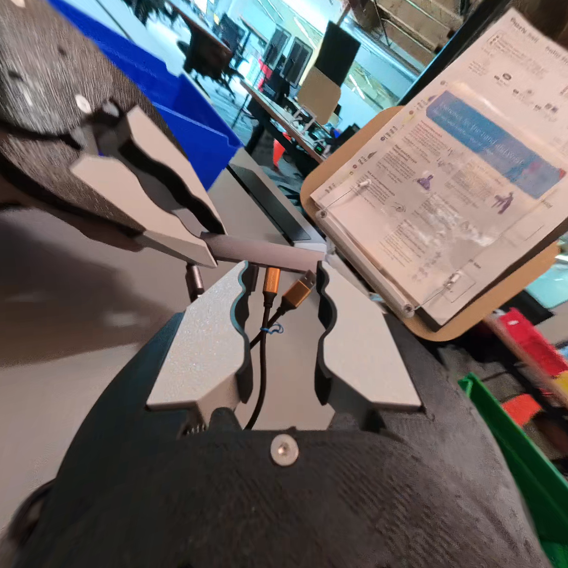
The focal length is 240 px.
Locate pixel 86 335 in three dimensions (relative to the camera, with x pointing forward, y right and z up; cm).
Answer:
(17.5, -14.5, -3.8)

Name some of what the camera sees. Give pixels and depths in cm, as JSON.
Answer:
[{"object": "loose plug", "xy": [299, 289], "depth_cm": 18.4}, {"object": "orange plug", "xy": [272, 279], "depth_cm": 18.8}, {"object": "hub", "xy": [264, 250], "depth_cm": 19.6}]

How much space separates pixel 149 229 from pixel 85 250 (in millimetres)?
127

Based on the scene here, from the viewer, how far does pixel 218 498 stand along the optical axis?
0.043 metres

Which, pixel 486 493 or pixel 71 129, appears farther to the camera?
pixel 71 129

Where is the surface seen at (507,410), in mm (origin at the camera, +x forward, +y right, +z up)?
(2476, 2323, -1314)

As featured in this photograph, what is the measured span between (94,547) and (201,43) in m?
3.978

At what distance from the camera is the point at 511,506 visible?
0.150 feet

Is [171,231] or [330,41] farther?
[330,41]

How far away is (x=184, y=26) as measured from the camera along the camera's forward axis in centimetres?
337.5

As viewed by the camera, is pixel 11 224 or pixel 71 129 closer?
pixel 71 129

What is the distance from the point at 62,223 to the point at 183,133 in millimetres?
175

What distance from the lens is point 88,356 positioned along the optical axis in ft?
0.552

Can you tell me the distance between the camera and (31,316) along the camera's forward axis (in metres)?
0.163

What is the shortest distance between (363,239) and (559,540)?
438 millimetres

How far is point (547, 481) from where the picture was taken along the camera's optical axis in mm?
294

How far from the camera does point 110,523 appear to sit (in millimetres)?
40

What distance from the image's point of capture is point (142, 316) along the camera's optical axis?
0.210 metres
